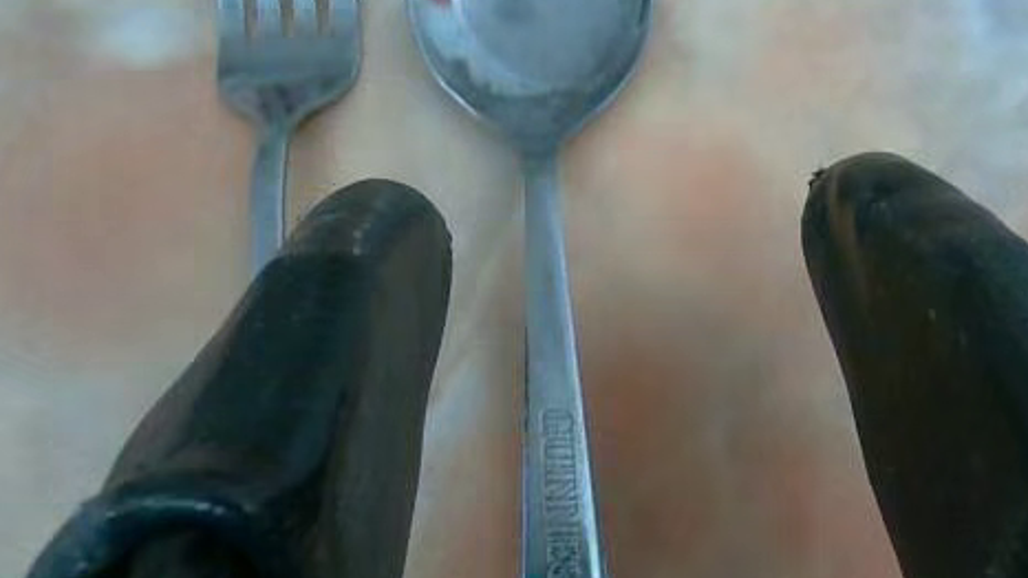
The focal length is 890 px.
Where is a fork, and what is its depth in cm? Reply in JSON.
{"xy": [274, 38], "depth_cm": 15.1}
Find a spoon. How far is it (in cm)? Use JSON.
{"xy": [537, 151], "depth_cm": 14.4}
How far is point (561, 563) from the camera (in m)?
0.11
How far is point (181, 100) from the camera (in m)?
0.15
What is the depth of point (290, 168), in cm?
14.2
